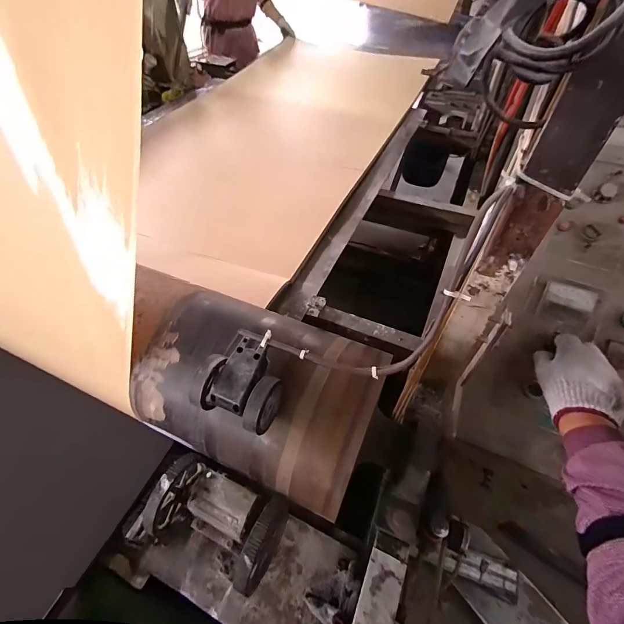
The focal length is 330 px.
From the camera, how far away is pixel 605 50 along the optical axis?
0.221 meters

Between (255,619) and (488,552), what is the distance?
871 millimetres

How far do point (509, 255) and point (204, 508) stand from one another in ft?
1.532

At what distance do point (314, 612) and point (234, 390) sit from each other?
0.348 m

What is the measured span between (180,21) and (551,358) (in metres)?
2.349

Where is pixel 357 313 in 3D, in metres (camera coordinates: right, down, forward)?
(0.188, 0.006, 1.380)

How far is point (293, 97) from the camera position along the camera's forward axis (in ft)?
6.019

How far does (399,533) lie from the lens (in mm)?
439

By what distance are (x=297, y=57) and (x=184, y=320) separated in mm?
2251

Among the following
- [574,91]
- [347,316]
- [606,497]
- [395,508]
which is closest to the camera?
[574,91]

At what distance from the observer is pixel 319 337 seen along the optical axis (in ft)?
1.568

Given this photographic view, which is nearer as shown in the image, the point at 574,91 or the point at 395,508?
the point at 574,91

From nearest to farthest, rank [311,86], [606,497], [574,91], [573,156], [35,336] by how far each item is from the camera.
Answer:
[574,91] → [573,156] → [606,497] → [35,336] → [311,86]

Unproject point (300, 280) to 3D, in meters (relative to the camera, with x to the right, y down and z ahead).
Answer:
(-0.032, -0.082, 0.887)

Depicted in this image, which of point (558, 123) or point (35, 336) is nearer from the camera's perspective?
point (558, 123)

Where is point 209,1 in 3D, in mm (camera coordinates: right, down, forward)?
(-633, -1920, 2068)

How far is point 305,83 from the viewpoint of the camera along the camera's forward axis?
6.342 ft

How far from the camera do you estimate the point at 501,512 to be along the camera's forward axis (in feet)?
3.403

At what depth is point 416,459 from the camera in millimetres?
420

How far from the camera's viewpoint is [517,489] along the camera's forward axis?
1007 millimetres

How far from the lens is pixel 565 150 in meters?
0.266

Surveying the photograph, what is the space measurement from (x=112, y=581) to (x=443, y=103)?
213.8 cm

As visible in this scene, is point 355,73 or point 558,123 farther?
point 355,73
